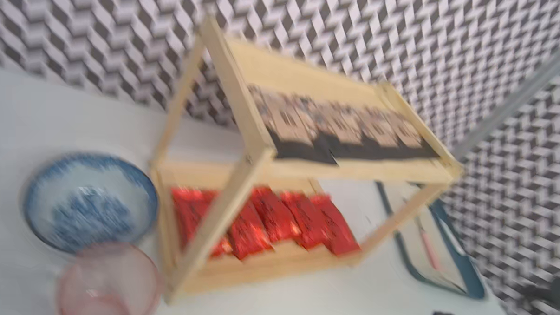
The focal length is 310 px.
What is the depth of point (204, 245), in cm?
28.7
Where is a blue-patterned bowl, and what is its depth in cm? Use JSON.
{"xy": [92, 200], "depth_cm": 35.4}
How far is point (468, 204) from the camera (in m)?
0.842
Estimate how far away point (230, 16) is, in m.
0.502
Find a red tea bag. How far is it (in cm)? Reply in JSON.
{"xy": [309, 216], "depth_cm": 48.4}
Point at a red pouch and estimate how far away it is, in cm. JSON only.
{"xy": [342, 243], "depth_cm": 48.8}
